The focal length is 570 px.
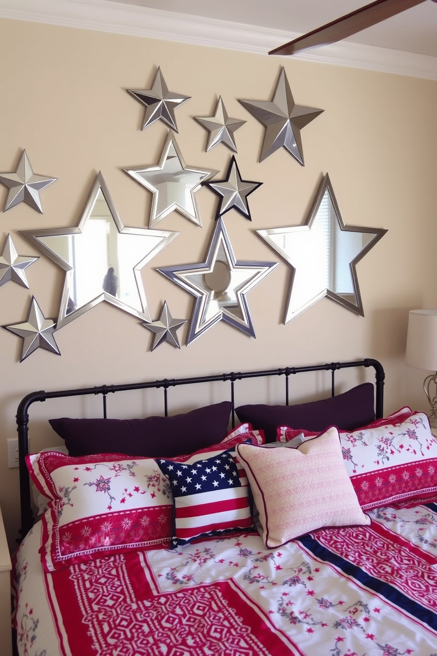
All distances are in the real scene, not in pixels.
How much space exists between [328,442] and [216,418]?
0.50 metres

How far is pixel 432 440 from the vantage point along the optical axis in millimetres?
2416

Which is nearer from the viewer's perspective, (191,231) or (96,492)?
(96,492)

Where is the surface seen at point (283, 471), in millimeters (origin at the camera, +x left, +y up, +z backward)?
(-224, -495, -1970)

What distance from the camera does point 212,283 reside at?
8.29 ft

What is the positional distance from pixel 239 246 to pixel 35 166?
3.01 feet

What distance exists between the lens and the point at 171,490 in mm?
1987

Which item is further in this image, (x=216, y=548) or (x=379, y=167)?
(x=379, y=167)

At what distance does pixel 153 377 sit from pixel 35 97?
3.97 feet

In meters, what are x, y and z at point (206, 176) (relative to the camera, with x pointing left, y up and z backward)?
(0.05, 0.66, -2.47)

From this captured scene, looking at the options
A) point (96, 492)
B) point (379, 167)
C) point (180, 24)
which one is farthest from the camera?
point (379, 167)

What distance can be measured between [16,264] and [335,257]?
1.46 metres

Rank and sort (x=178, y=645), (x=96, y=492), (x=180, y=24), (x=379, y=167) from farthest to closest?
(x=379, y=167) → (x=180, y=24) → (x=96, y=492) → (x=178, y=645)

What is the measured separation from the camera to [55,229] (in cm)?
225

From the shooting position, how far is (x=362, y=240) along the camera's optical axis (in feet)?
9.25

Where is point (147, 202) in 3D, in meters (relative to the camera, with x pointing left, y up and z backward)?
(0.30, 0.53, -2.39)

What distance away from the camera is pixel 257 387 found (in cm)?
268

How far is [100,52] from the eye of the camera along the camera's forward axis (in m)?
2.28

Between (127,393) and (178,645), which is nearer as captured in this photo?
(178,645)

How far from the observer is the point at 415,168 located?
9.64 ft

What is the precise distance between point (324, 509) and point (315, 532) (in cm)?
10

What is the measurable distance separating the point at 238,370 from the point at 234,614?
125 cm

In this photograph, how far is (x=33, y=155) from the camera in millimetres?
2213
